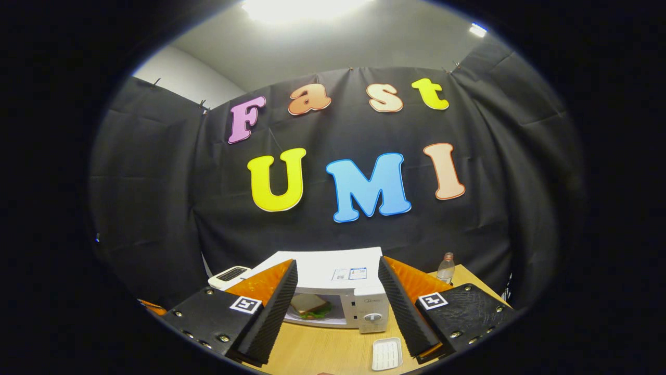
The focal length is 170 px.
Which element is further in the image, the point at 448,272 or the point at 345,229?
the point at 345,229

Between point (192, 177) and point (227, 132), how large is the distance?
42.8 cm

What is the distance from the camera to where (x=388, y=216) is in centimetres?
67.9

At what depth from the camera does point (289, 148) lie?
29.90 inches

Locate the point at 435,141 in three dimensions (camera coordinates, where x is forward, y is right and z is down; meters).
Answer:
(0.660, 0.487, -0.264)

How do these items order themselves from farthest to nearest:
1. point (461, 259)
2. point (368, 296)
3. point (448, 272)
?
point (461, 259) > point (448, 272) > point (368, 296)

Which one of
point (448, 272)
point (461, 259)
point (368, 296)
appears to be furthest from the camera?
point (461, 259)

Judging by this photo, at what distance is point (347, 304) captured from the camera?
1.064ft

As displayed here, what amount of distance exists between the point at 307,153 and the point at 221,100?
1.69 metres

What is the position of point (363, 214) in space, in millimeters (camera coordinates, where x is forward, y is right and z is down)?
(697, 126, 116)

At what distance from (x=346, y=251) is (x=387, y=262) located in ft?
1.51

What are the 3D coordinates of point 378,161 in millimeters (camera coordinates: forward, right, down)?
(702, 193, -145)

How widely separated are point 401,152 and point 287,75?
1985 millimetres

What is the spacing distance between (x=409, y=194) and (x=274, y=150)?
0.67 m

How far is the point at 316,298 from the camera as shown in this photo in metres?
0.51

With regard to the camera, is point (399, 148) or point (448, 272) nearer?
point (448, 272)

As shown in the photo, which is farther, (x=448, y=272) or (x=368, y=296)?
(x=448, y=272)

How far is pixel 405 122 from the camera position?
2.275 feet

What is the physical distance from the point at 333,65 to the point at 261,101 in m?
1.41

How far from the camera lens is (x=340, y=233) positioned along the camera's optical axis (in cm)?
70.5

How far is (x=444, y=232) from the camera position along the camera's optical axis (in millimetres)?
619

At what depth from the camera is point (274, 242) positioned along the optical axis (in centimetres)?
73.0

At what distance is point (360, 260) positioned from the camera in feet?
1.54
